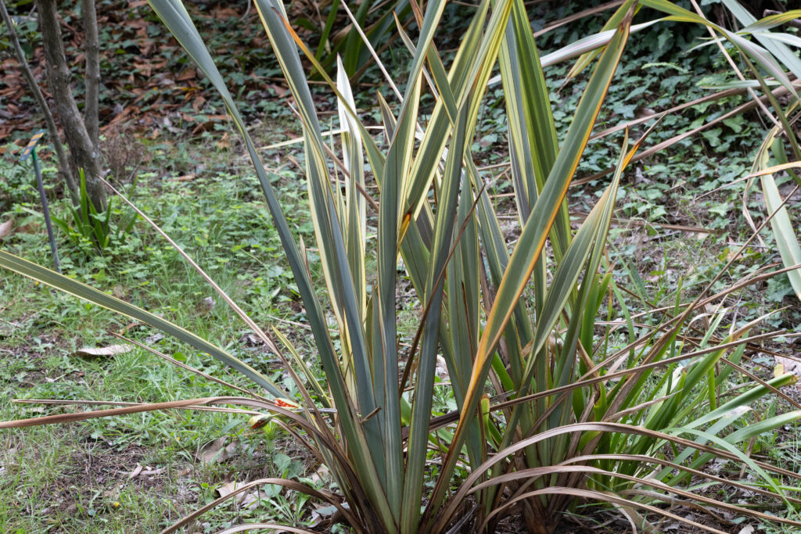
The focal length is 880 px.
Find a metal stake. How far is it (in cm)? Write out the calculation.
Location: (42, 195)
Edge pixels: (31, 139), (59, 272)
Span in the image = sqrt((59 - 31)^2 + (272 - 139)^2) = 136 px
Actual span: about 34.2 cm
Depth = focal length * actual span / span in the image = 880 * 34.2 / 136 = 221.3 cm
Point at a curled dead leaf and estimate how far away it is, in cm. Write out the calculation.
Location: (103, 351)
Edge pixels: (73, 354), (133, 348)
Span in the image = sqrt((133 - 73)^2 + (354 - 348)^2) = 60 px
Actual span: about 14.4 cm
Depth = focal length * actual span / span in the image = 880 * 14.4 / 60 = 211.2 cm
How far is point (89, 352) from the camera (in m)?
2.095
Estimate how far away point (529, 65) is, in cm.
131.0
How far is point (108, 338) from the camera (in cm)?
218.0
